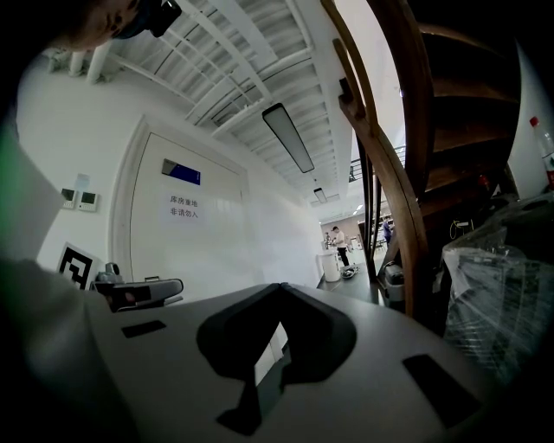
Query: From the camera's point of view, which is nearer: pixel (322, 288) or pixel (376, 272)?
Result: pixel (376, 272)
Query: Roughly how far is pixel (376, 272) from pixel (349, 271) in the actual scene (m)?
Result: 0.97 m
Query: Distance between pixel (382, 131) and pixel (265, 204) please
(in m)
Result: 1.41 m
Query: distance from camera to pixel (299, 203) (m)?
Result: 3.30 m
